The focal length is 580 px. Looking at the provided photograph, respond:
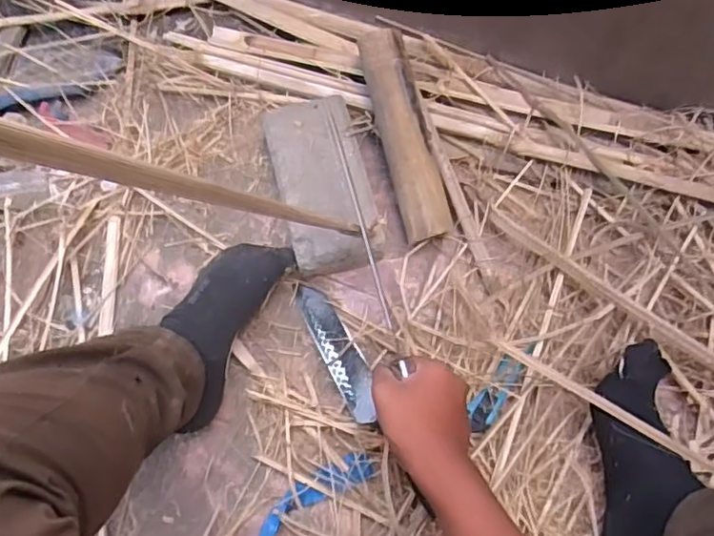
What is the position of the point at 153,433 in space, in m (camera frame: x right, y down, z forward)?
(-0.168, 0.136, 0.477)

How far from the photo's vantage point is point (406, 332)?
25.86 inches

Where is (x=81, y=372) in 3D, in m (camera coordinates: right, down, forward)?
(-0.197, 0.075, 0.414)

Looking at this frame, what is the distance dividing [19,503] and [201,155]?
548 mm

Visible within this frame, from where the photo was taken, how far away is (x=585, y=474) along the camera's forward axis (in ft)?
1.974

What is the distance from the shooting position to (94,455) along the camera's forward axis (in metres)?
0.339

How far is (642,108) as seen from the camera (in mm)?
707

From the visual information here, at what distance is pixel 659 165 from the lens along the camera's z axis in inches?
26.72

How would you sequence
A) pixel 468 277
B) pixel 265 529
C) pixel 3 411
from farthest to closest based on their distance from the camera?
pixel 468 277 → pixel 265 529 → pixel 3 411

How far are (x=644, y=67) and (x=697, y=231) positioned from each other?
0.196m

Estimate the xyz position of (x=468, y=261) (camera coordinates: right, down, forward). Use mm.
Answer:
(133, -7, 691)

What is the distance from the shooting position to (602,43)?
672 millimetres

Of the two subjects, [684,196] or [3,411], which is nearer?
[3,411]

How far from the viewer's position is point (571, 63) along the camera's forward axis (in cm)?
70.1

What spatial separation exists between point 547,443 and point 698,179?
344 millimetres

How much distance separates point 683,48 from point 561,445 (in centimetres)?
44.4

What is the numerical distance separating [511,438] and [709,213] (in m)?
0.335

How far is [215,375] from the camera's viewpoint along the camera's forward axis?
61.8 cm

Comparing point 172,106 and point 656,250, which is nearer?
point 656,250

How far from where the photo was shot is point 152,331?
56.3cm

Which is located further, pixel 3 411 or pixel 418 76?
pixel 418 76

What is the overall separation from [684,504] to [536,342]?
0.663ft

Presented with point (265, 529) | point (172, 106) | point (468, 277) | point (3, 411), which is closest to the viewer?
point (3, 411)
